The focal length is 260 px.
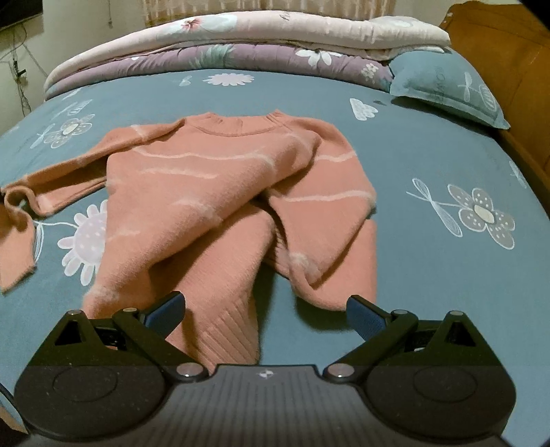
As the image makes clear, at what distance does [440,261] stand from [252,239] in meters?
0.232

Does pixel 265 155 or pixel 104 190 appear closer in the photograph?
pixel 265 155

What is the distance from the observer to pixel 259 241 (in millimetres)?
218

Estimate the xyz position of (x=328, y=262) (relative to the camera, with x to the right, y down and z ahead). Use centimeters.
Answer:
(5.4, 2.4, 21.8)

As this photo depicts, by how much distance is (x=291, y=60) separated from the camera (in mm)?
685

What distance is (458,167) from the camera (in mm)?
409

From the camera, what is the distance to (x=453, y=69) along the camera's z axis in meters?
0.501

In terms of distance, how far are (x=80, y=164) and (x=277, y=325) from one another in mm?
379

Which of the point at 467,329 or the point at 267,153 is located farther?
the point at 267,153

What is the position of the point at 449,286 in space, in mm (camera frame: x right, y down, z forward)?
(212, 60, 238)

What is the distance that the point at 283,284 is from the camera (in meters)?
0.244

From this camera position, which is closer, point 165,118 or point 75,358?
point 75,358

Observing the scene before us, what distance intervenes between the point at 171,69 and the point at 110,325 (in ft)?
3.240

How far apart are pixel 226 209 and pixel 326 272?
105 millimetres

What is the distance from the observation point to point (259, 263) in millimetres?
203

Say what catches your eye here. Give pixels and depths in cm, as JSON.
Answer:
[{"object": "ribbed hem", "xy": [223, 340], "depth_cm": 16.5}, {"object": "blue flowered bedsheet", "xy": [429, 248], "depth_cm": 27.5}, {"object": "salmon-pink sweater", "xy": [220, 192], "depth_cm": 20.9}, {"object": "blue pillow", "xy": [447, 89], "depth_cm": 51.7}]

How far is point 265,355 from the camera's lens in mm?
200

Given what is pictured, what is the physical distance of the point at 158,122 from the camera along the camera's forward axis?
465mm
